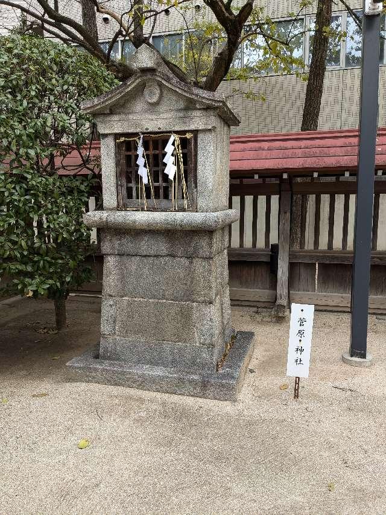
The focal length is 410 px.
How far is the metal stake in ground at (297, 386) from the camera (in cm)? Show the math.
Edges: (297, 376), (296, 399)
True size ≈ 23.6 cm
Apparent size = √((297 − 296)² + (399 − 376)²) = 23 px
Distance from the camera = focal length × true size / apparent size = 410 × 23.6 / 23 = 420.7 cm
